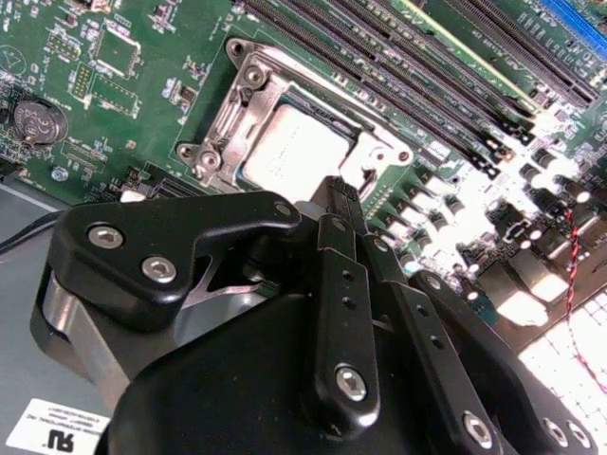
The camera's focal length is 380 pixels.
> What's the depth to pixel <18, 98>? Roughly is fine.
roughly 18 centimetres
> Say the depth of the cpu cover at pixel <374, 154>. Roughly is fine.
roughly 18 centimetres
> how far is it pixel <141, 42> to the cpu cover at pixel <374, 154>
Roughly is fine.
roughly 12 centimetres
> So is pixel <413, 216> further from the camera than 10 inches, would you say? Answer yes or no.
no
